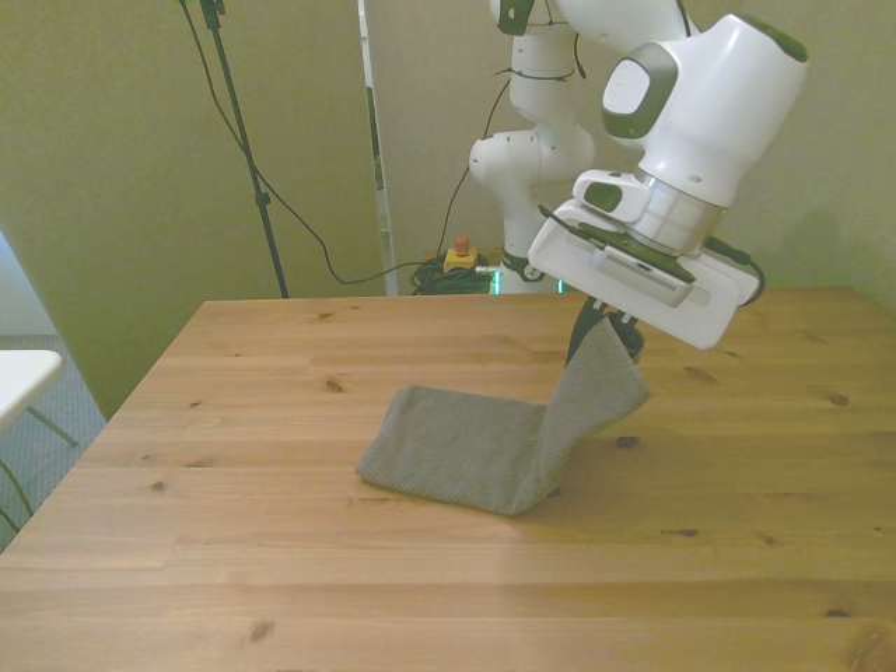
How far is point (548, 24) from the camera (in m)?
0.799
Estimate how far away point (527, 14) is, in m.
0.782
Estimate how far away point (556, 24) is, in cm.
79.9
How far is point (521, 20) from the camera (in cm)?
78.9
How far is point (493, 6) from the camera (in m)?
0.797
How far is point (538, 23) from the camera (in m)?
0.797
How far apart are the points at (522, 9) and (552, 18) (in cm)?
4.8
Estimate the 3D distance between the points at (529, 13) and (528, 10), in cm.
0.5
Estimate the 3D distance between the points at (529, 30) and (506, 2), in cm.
5.8
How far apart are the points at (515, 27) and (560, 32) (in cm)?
7.2
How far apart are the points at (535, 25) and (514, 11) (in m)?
0.041
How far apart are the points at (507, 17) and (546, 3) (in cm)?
5.7
